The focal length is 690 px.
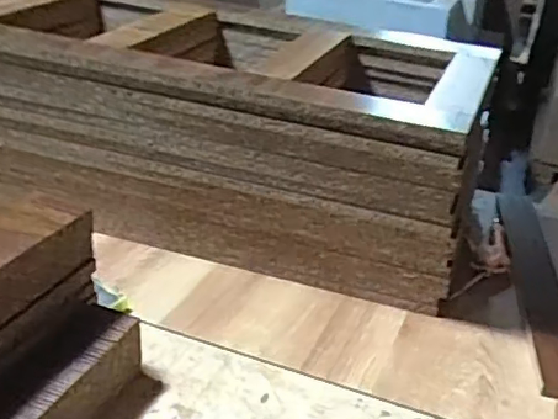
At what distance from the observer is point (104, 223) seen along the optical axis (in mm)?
1015

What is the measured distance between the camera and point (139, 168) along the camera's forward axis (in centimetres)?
94.5

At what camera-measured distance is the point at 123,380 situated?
731 millimetres

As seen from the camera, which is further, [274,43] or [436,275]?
[274,43]

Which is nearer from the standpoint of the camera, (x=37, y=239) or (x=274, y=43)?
(x=37, y=239)

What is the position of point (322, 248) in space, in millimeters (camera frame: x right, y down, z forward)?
(57, 51, 904)

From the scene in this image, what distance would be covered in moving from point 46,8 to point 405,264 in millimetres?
764

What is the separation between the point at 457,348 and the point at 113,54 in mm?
568

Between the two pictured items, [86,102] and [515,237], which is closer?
[86,102]

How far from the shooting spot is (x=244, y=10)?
3.633ft

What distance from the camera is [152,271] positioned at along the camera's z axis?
96.3cm

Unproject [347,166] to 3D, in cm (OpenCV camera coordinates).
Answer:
(8.4, -5.1, 83.1)

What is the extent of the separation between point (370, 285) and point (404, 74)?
1.236 feet

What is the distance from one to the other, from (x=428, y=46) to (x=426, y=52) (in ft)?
0.04

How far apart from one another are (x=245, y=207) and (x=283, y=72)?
395mm

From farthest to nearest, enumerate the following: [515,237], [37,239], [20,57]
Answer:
[515,237]
[20,57]
[37,239]

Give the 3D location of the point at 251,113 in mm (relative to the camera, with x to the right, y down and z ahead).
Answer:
(-32, -115, 837)

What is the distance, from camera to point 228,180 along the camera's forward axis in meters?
0.91

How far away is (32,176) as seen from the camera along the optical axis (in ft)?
3.37

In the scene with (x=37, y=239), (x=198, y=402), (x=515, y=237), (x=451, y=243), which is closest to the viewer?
(x=37, y=239)

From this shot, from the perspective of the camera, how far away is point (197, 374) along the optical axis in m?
0.79

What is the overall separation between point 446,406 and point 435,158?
10.90 inches

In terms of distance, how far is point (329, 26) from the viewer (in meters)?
1.11
